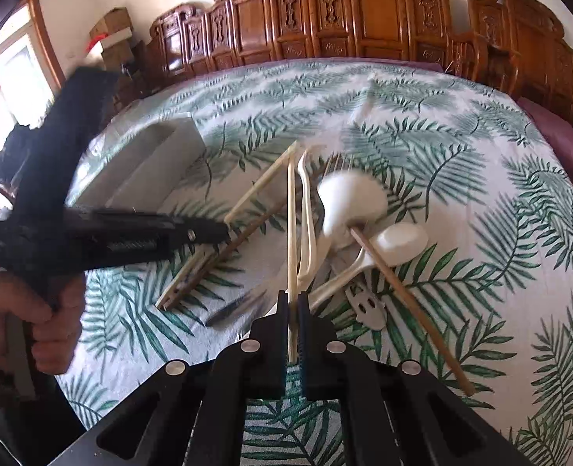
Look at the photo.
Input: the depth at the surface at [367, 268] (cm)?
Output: Maybe 14.1 cm.
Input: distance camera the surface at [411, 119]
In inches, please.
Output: It's roughly 10.4 in from the lens.
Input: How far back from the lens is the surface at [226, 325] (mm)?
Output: Around 151 mm.
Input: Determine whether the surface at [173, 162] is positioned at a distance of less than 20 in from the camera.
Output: Yes.
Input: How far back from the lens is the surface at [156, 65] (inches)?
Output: Close to 54.4 in.
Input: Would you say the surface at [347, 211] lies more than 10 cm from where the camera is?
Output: Yes.
